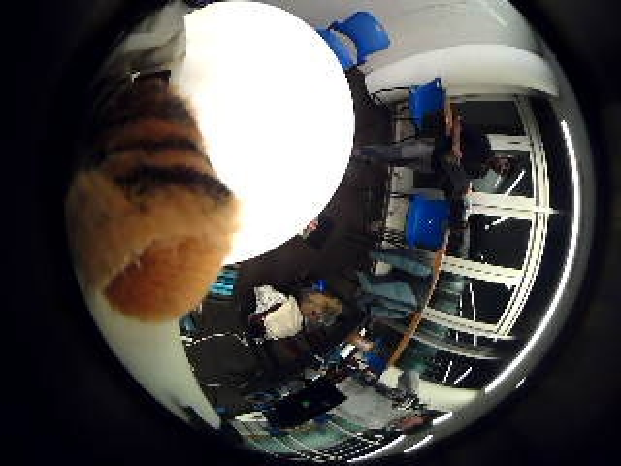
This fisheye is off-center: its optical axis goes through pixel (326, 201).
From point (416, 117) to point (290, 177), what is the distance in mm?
1510

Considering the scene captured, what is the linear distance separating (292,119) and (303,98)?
4.32 inches

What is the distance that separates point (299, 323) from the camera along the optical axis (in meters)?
1.010

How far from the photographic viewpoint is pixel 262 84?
370 mm

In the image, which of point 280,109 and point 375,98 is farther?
point 375,98

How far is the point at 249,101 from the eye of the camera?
355 mm

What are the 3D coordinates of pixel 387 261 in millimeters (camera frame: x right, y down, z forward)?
(541, 611, 1238)

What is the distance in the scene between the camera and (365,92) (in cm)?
192.2

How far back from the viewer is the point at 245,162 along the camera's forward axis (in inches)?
14.82

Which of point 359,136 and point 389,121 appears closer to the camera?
point 359,136

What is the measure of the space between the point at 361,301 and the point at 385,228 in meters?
1.365

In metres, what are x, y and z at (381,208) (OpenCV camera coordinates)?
(0.870, 0.206, 2.356)

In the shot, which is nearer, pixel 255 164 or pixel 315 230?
pixel 255 164

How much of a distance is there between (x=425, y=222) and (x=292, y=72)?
1.417 m

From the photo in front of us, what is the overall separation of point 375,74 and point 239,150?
7.217 feet

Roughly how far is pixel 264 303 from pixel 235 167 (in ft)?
3.658

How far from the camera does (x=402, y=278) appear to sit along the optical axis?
1.152m

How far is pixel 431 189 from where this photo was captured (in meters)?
2.124

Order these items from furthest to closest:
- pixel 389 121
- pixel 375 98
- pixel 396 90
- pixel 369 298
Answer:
pixel 389 121, pixel 375 98, pixel 396 90, pixel 369 298

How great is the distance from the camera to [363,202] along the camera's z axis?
2025 millimetres

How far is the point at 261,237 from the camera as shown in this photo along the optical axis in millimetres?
420

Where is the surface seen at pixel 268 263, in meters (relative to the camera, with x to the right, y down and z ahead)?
(-0.545, 0.592, 1.151)

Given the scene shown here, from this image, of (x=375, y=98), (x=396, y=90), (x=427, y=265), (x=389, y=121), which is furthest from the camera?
(x=389, y=121)
